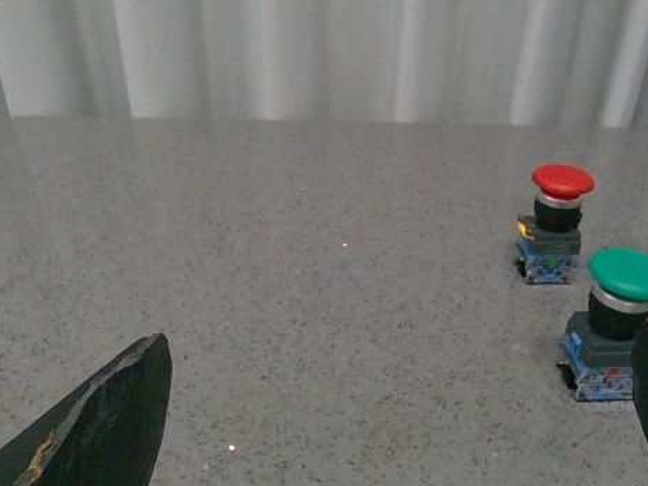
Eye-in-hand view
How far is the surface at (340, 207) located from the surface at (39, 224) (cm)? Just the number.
24

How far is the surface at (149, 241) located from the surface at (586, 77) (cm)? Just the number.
53

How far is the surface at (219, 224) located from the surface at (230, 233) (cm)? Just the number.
2

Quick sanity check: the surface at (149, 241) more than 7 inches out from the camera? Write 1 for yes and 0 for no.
1

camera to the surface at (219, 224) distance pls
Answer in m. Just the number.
0.46

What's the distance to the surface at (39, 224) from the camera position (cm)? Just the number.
46

